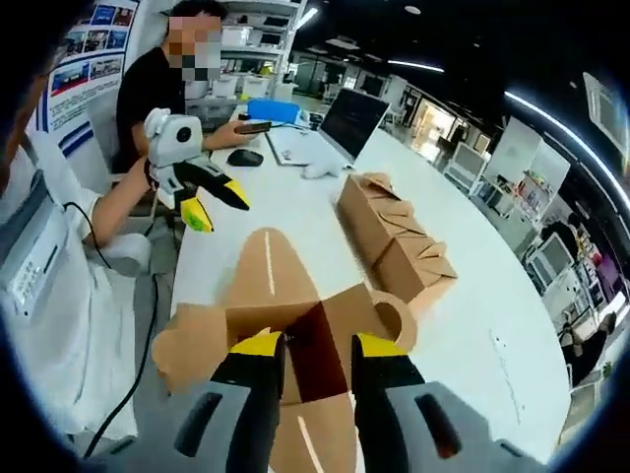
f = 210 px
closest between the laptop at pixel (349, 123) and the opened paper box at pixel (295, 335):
The opened paper box.
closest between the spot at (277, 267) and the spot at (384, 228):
The spot at (277, 267).
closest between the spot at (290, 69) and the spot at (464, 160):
The spot at (464, 160).
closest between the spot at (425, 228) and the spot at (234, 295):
The spot at (234, 295).
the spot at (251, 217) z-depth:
387 mm.
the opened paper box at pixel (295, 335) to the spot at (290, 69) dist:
6573 mm.
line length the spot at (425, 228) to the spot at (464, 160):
2395 mm.
